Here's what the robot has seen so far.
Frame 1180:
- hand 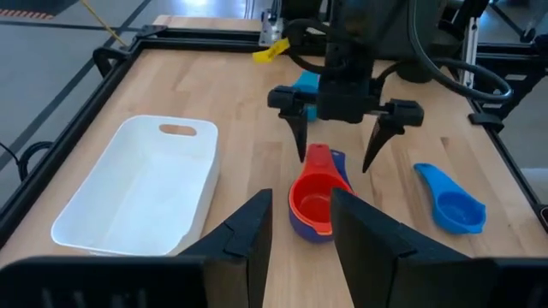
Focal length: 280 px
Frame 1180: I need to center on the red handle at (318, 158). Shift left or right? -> right
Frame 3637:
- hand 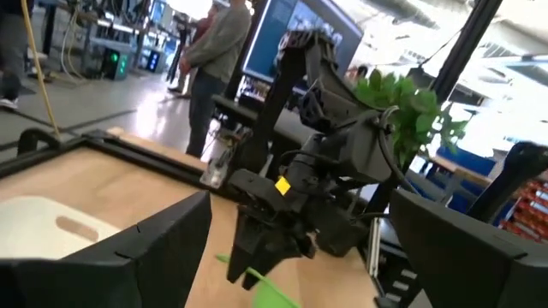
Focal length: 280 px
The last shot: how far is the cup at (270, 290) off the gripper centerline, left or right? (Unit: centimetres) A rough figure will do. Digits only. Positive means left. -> 2
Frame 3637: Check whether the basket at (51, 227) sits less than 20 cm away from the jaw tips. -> No
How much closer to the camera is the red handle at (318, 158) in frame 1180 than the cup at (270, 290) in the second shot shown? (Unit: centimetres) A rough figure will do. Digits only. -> 8
